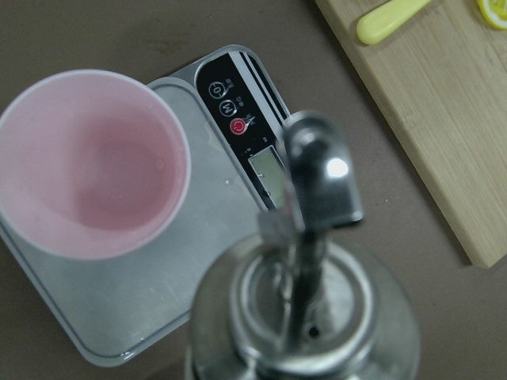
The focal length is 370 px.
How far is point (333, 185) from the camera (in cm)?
11.2
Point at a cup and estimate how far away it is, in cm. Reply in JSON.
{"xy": [96, 153], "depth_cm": 22.0}
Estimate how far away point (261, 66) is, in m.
0.262
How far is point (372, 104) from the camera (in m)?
0.302
